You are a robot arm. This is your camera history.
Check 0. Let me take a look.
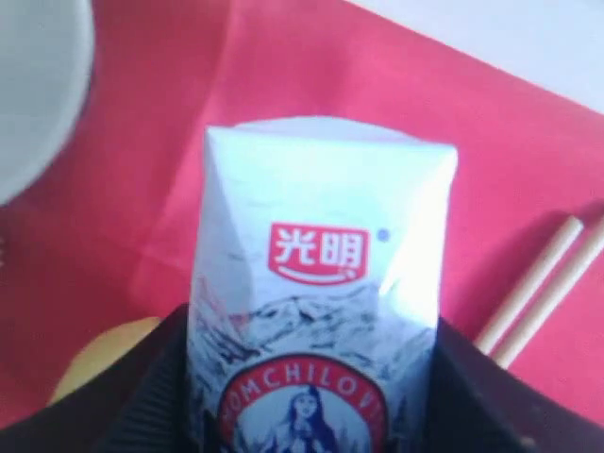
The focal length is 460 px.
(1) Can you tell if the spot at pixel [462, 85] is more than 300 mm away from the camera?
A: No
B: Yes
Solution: A
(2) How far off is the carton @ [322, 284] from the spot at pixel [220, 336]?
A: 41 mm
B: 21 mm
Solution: B
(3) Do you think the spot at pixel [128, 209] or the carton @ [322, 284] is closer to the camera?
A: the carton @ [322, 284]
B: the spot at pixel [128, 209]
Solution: A
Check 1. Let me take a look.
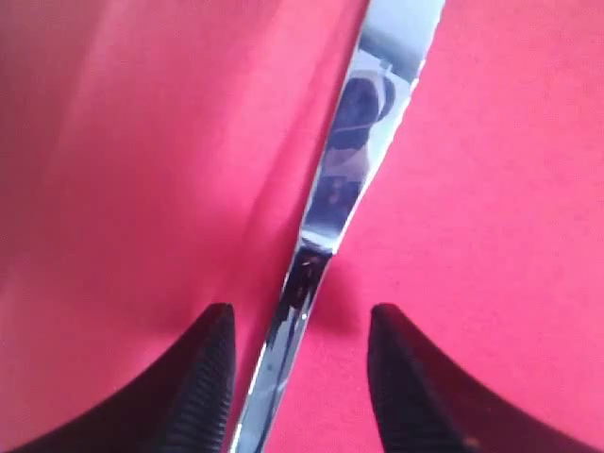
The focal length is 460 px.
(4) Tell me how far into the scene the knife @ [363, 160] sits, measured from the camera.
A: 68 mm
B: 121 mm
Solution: B
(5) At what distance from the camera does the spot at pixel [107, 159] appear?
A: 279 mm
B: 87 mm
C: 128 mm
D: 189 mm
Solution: C
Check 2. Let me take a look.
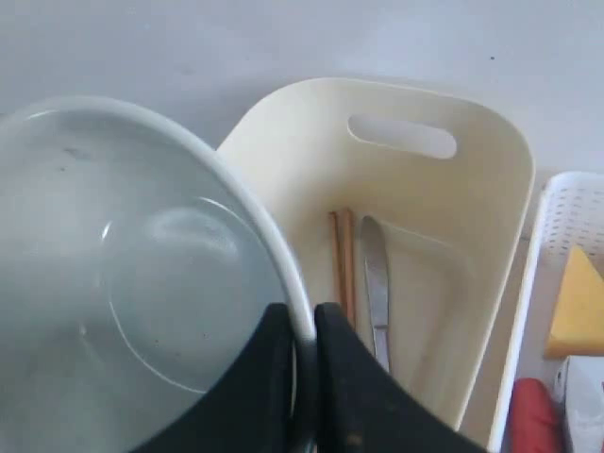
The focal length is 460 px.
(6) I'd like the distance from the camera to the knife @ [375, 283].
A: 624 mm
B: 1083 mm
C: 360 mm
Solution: C
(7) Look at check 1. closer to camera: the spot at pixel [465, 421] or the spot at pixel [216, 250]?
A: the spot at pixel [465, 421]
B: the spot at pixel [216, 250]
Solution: A
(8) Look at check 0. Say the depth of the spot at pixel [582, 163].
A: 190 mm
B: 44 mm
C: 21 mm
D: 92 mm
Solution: A
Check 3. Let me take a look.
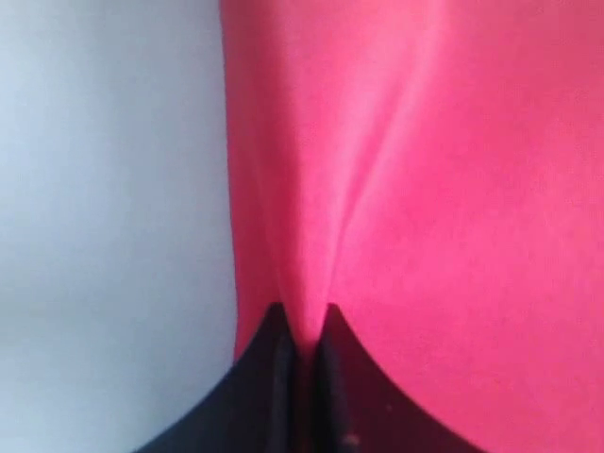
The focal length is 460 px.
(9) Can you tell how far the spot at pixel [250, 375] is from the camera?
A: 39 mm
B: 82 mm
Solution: B
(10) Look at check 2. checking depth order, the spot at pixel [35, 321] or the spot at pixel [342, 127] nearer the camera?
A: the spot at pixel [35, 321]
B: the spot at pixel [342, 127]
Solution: A
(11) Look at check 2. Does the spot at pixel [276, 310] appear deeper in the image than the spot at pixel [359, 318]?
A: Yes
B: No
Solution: B
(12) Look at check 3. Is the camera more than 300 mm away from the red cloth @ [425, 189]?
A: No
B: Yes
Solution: A
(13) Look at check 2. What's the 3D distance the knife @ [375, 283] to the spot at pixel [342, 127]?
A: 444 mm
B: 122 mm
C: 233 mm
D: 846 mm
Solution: B
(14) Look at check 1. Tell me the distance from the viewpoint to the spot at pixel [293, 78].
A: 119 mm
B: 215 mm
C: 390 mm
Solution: A
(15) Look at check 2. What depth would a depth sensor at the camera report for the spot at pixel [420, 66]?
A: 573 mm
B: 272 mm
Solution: B
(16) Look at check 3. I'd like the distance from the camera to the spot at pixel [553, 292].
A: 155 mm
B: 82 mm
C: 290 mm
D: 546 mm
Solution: A
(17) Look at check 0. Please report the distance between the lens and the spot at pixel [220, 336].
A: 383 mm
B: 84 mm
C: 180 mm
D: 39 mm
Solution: B
